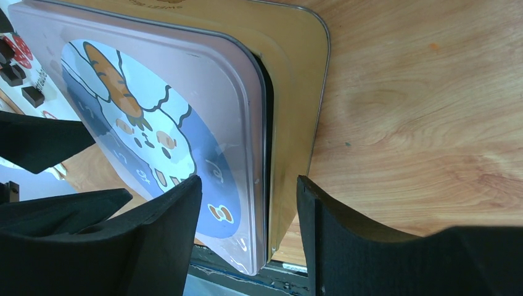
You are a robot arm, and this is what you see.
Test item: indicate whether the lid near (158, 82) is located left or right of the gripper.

Left for the lid near (158, 82).

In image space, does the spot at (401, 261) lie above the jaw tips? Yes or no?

No.

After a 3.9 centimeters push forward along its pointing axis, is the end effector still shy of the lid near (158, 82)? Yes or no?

no

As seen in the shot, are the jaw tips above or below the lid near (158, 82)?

The jaw tips appear below the lid near (158, 82) in the shot.

